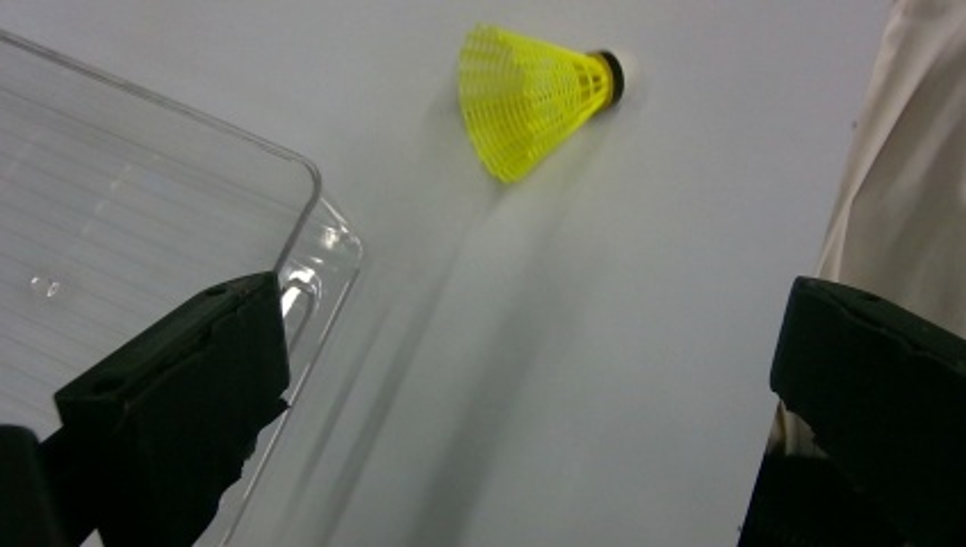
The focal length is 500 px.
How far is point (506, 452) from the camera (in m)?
0.21
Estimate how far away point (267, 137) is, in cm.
24.0
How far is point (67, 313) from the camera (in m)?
0.22
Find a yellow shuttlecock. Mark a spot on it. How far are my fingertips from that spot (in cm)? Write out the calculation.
Where the fingertips would meet: at (525, 306), depth ≈ 11.4 cm
Yellow shuttlecock: at (541, 69), depth ≈ 19.6 cm
Ahead = object depth - fingertip depth = 19.6 - 11.4 = 8.2 cm
Right of the fingertips ≈ 1.3 cm
Down from the fingertips ≈ -8.9 cm
Straight-line distance = √(ahead² + right² + down²) = √(8.2² + 1.3² + (-8.9)²) = 12.2 cm
